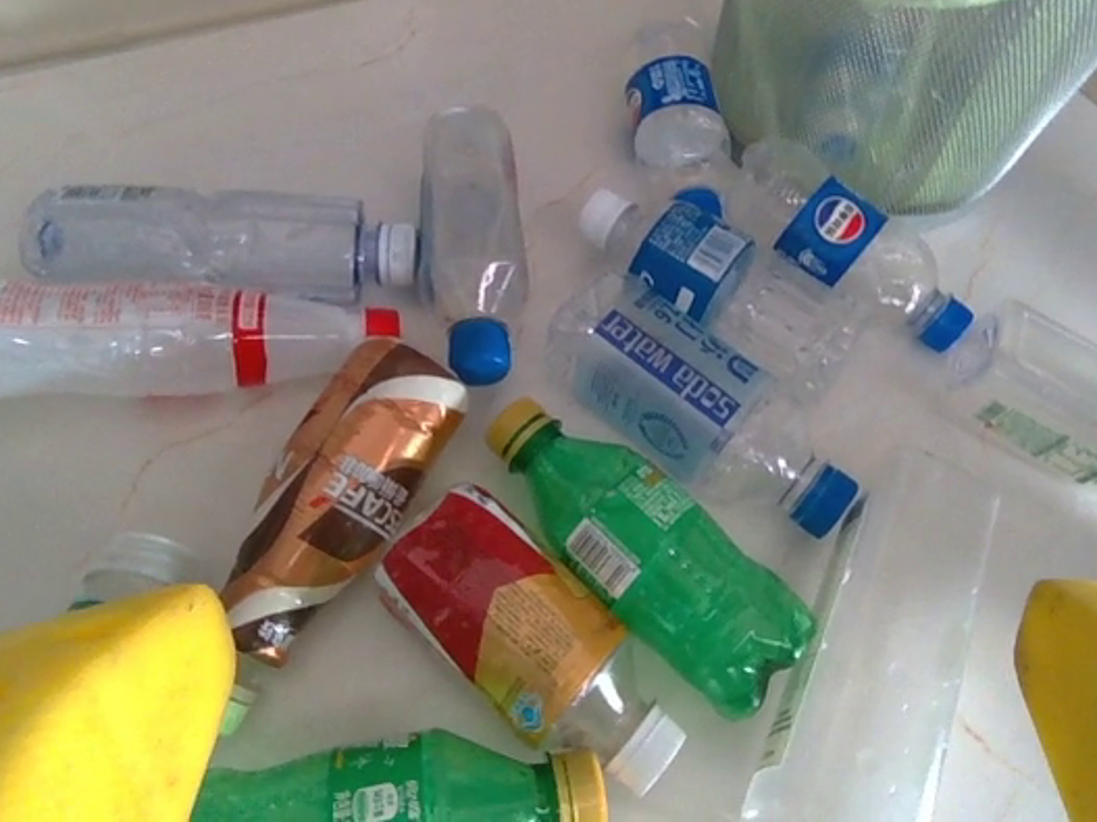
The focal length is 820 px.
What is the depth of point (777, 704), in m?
0.35
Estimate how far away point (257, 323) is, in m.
0.38
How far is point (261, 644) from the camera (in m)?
0.31
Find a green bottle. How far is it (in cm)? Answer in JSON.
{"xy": [725, 623], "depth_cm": 31.8}
